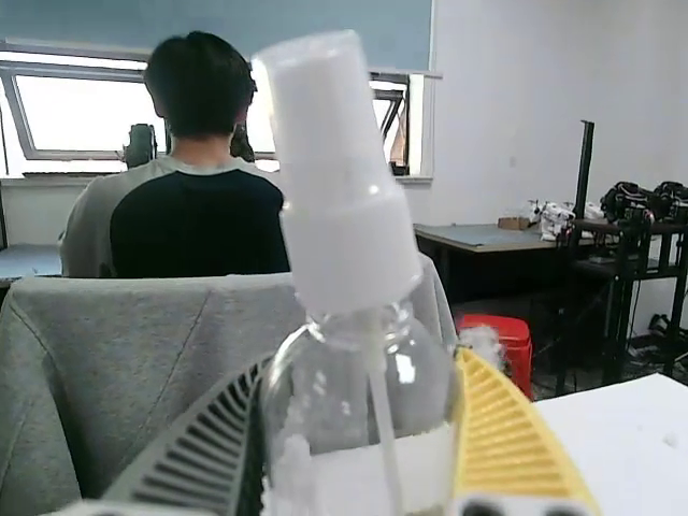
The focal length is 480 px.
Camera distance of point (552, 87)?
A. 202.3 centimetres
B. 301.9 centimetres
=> A
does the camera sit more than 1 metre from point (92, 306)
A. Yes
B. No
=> B
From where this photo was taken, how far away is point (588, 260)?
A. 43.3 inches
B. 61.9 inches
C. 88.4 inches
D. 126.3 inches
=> B
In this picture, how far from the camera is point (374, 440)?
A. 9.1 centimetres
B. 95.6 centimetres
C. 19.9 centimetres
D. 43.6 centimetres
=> A
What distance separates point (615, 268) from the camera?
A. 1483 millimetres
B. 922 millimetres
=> A
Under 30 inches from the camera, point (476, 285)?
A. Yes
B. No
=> B
